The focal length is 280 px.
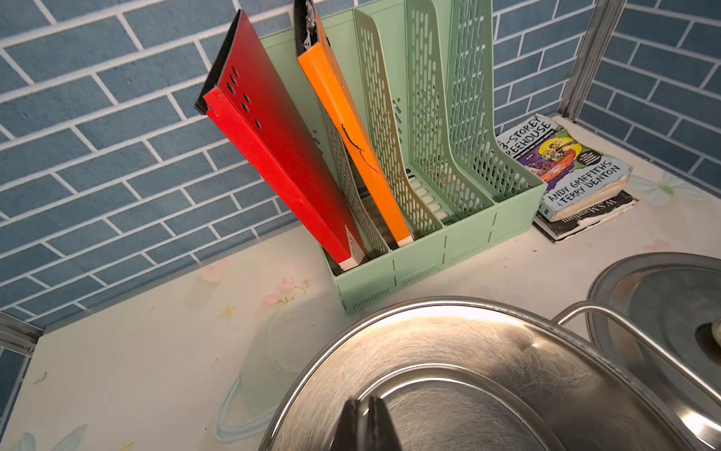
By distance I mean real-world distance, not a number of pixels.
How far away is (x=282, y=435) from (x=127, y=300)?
48.1 centimetres

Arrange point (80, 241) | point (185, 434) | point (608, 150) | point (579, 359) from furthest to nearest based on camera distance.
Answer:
point (608, 150), point (80, 241), point (185, 434), point (579, 359)

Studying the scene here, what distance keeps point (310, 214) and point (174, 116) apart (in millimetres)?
270

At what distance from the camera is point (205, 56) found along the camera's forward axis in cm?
37.8

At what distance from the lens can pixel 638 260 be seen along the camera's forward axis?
1.261ft

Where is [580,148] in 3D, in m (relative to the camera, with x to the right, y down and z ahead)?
(0.368, -0.120, 0.469)

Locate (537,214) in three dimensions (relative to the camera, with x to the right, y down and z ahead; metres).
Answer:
(0.284, -0.015, 0.445)

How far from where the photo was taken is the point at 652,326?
0.319 meters

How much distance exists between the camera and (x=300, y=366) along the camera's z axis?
372 mm

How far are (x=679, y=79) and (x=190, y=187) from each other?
0.841m

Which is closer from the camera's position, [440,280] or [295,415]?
[295,415]

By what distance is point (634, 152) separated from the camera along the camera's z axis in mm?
574

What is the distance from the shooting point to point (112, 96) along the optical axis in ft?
1.211

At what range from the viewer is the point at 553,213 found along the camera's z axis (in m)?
0.419

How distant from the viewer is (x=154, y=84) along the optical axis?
0.378 m

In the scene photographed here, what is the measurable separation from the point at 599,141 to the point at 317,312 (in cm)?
61.7

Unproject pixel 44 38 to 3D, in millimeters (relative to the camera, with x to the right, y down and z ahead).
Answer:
(-338, -188, 319)

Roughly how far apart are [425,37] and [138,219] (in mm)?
520

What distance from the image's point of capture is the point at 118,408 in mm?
380

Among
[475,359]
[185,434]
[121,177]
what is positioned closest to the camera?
[475,359]

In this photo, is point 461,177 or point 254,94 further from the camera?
point 461,177

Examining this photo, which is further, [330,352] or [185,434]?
[185,434]

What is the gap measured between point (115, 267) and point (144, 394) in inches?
9.23
